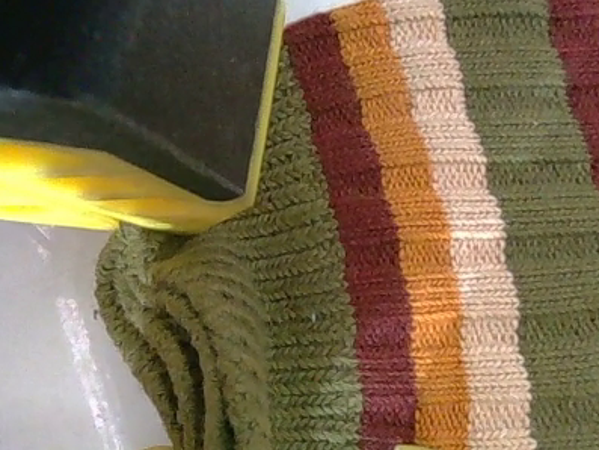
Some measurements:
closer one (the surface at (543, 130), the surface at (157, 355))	The surface at (157, 355)
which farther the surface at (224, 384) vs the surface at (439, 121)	The surface at (439, 121)
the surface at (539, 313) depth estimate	10.4 centimetres
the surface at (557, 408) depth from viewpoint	9.9 centimetres
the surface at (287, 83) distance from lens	11.4 centimetres
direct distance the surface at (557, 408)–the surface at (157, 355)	6.8 centimetres
